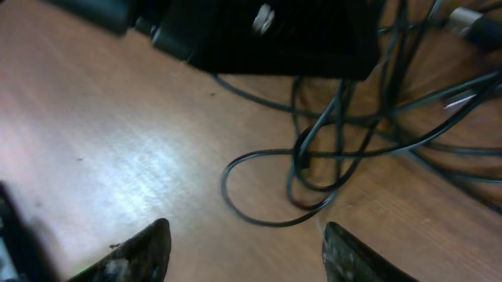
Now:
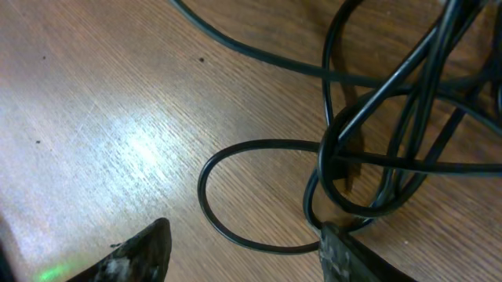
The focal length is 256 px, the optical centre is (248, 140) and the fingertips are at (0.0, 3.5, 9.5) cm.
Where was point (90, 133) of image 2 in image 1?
[126, 150]
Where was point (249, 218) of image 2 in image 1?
[250, 201]
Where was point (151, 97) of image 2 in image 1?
[175, 122]
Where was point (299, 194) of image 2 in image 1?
[281, 182]
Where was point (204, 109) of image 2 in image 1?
[215, 129]
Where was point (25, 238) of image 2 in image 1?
[68, 239]
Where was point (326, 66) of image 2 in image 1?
[294, 107]
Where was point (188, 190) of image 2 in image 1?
[206, 187]
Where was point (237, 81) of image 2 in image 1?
[238, 109]
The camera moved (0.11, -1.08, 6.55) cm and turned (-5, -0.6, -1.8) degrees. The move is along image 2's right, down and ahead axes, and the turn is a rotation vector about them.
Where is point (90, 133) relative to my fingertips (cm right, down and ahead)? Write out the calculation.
In image 1: (126, 150)
Lens distortion: small
With the camera's turn undone = (126, 150) rotated by (5, 0.6, 1.8) degrees = (129, 124)
Shift in x = 129 − 90 = 39 px
Pixels from centre = 129 − 248 = -119 px
Depth = (focal length × move right − pixels from centre × move ahead) ÷ shift = (256 × 0.11 − (-119) × 6.55) ÷ 39 = (28.16 − (-779.45)) ÷ 39 = 807.61 ÷ 39 = 20.7 cm
Right of the camera ≈ -13.0 cm
Down from the camera ≈ -0.5 cm
From the fingertips = (right, down, depth) − fingertips = (-13.0, -0.5, 20.7) − (0.0, 3.5, 9.5) = (-13.0, -4.0, 11.2) cm
Between the fingers? no
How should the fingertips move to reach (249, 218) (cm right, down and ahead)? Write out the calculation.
In image 1: (250, 201)
Lens distortion: small
With the camera's turn undone = (250, 201) rotated by (5, 0.6, 1.8) degrees = (251, 178)
Shift in y = 178 − 218 = -40 px
Pixels from centre = 178 − 140 = 38 px
Depth = (focal length × move down − pixels from centre × move ahead) ÷ shift = (256 × (-1.08) − 38 × 6.55) ÷ (-40) = (-276.48 − 248.9) ÷ (-40) = -525.38 ÷ (-40) = 13.1 cm
Right of the camera = (x − centre x) × depth ÷ focal length = (249 − 248) × 13.1 ÷ 256 = 0.1 cm
Down from the camera = (y − centre y) × depth ÷ focal length = (218 − 140) × 13.1 ÷ 256 = 4.0 cm
From the fingertips = (right, down, depth) − fingertips = (0.1, 4.0, 13.1) − (0.0, 3.5, 9.5) = (0.1, 0.5, 3.6) cm
Between the fingers? no
